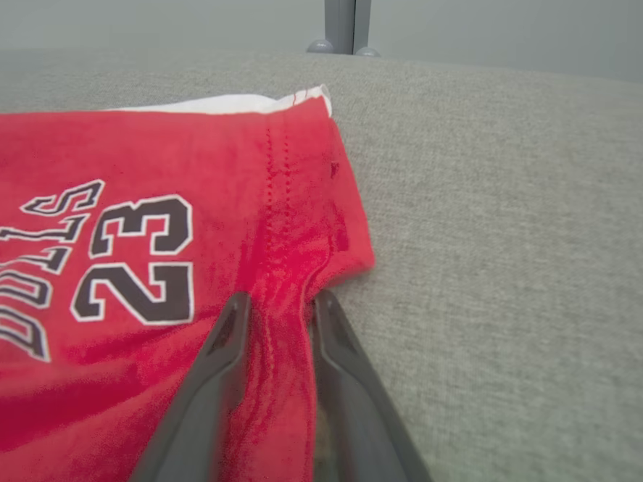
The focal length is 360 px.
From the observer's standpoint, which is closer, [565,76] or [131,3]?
[565,76]

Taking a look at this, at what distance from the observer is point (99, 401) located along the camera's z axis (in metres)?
0.071

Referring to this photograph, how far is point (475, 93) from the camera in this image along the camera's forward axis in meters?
0.176

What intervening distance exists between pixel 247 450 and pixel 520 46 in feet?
1.672

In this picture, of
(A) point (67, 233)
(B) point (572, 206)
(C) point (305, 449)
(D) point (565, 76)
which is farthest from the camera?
(D) point (565, 76)

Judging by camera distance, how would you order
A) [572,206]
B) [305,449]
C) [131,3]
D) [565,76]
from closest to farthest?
1. [305,449]
2. [572,206]
3. [565,76]
4. [131,3]

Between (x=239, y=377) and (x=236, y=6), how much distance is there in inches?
21.87

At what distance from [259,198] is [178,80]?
5.15 inches

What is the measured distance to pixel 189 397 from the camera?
62mm

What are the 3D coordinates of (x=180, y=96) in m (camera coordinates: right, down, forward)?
(-0.071, -0.073, 0.177)

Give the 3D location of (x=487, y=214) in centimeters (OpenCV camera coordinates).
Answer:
(5.2, -0.8, 12.1)

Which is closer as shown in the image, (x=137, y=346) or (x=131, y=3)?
(x=137, y=346)

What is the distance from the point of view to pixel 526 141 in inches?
5.83

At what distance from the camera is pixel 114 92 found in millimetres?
185

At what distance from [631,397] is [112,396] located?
0.382ft

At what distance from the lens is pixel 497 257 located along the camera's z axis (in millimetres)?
109

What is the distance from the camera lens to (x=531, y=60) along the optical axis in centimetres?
44.6

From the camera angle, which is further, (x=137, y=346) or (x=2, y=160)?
(x=2, y=160)

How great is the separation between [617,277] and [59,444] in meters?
0.144

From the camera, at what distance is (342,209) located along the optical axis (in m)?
0.109

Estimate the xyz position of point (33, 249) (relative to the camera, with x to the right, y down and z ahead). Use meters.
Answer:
(-0.081, 0.002, 0.090)

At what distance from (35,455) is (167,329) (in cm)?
3.6

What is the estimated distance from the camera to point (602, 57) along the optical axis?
422mm
